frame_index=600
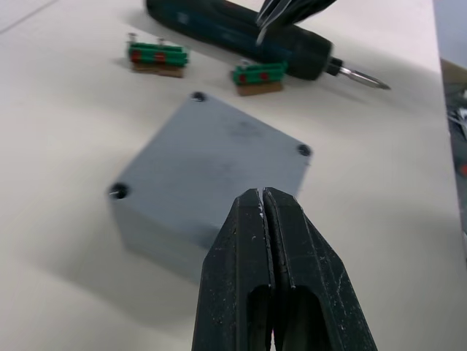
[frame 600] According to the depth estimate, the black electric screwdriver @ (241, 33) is 241 millimetres from the camera.
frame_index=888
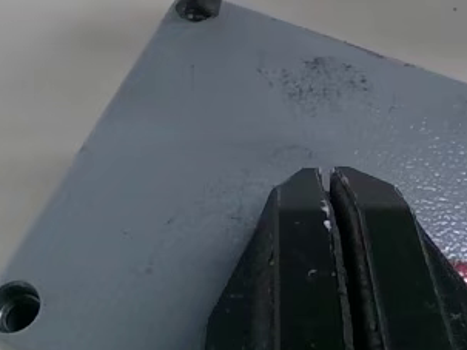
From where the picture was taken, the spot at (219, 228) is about 101 millimetres away.
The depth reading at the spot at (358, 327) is 66 millimetres.
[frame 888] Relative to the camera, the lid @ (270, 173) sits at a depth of 108 millimetres.
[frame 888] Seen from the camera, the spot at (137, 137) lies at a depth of 110 millimetres.
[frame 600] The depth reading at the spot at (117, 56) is 231 millimetres.
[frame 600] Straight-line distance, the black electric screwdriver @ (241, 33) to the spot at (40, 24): 164 millimetres.
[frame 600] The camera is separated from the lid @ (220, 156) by 138 millimetres.
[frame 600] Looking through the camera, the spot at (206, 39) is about 254 millimetres away.
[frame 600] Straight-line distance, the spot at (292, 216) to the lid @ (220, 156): 70 millimetres.
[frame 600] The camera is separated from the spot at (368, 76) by 307 millimetres.
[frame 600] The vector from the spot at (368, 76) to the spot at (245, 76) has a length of 156 millimetres.
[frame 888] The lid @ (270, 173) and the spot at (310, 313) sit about 47 millimetres from each other.
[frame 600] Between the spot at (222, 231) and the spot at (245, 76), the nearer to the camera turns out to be the spot at (222, 231).
